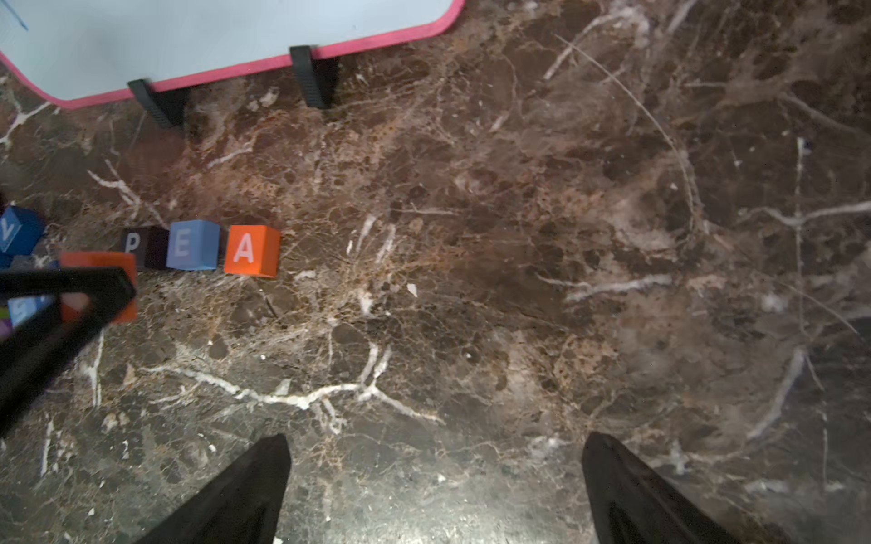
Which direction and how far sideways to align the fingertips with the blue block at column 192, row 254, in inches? Left: 6.5 in
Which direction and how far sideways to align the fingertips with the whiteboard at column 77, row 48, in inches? Left: 9.8 in
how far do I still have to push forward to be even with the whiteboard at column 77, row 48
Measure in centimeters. Approx. 19.3 cm
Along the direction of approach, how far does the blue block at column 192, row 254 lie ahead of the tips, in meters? Approx. 0.130 m
